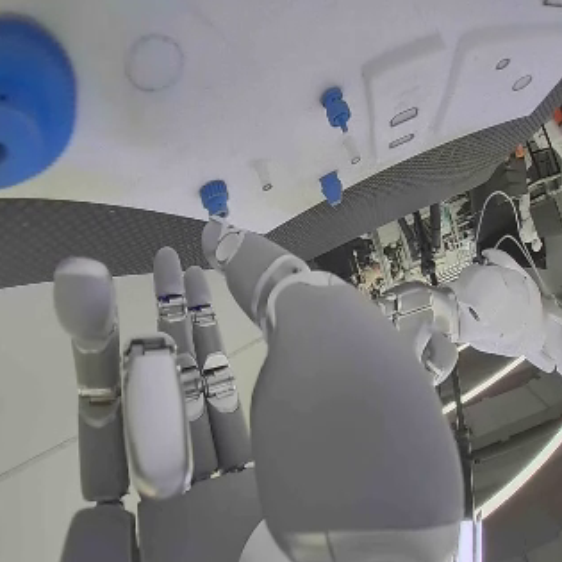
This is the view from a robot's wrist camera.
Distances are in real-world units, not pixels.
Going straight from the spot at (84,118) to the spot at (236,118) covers 3.2 inches.
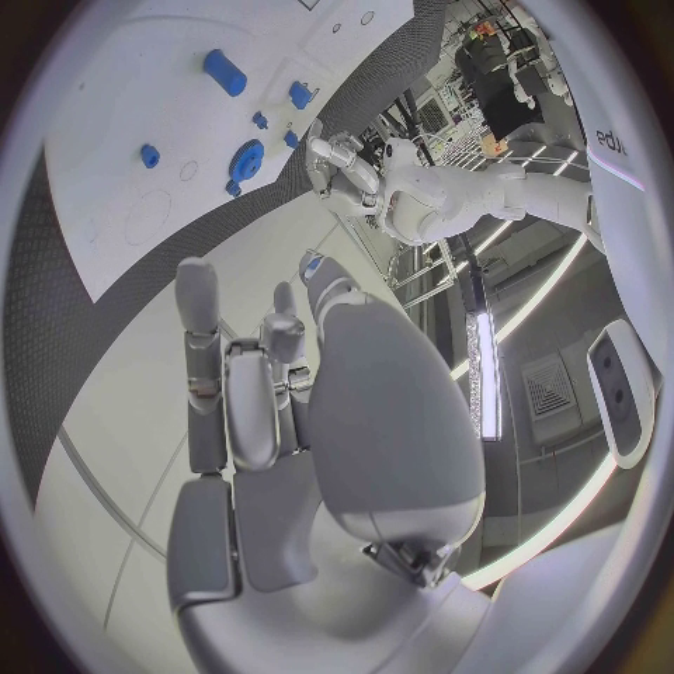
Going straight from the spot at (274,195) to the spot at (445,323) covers 110.3 inches.
